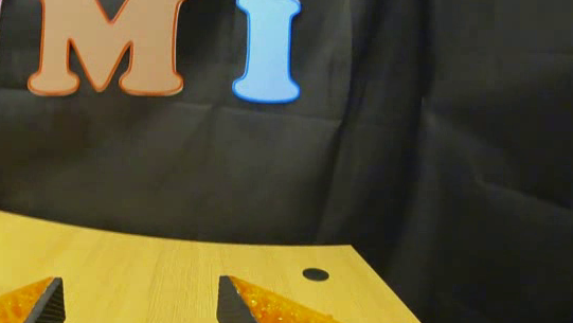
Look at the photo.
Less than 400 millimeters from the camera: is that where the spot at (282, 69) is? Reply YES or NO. NO
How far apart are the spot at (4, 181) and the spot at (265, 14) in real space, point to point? approx. 739 millimeters
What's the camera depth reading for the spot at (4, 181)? approx. 599 millimeters
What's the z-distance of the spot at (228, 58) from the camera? approx. 701 millimeters
